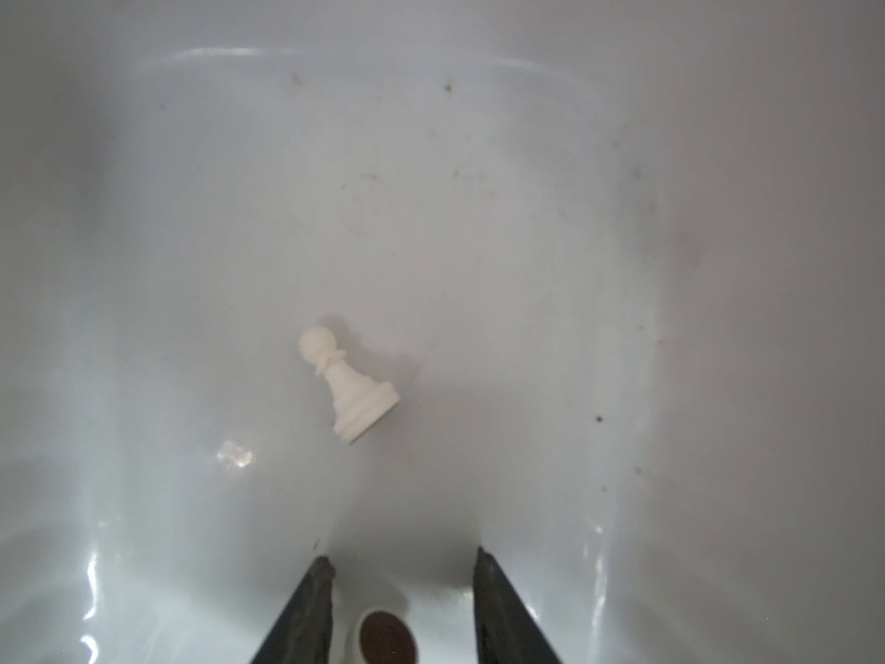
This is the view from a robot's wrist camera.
Prompt: Where's the small white plastic chessman located at <363, 397> relative to you, gripper frame, all three ways? [mm] Return JSON. Count left and up and forward as positive.
Response: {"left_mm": 9, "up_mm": 39, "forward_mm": 16}

